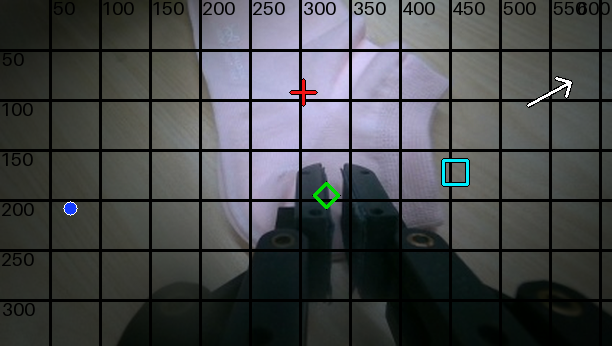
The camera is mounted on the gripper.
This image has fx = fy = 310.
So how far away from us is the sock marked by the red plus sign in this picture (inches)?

5.4 inches

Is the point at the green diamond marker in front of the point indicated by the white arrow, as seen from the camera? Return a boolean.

true

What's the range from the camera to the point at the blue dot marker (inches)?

4.8 inches

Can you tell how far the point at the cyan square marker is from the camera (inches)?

4.8 inches

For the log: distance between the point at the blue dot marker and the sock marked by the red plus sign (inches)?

4.1 inches

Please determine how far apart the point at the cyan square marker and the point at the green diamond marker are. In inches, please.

2.6 inches

